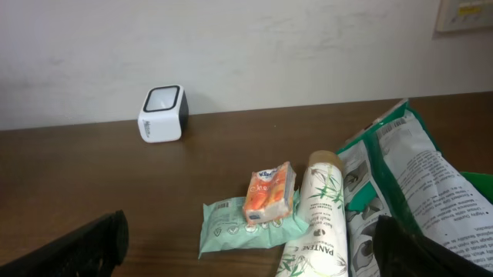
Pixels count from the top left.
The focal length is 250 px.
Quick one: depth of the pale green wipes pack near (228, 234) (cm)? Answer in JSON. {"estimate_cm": 26.4}
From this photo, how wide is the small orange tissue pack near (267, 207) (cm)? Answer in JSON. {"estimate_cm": 5.3}
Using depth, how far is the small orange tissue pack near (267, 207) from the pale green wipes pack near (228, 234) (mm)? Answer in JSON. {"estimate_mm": 54}
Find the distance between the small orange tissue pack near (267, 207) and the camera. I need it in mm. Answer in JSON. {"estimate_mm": 250}
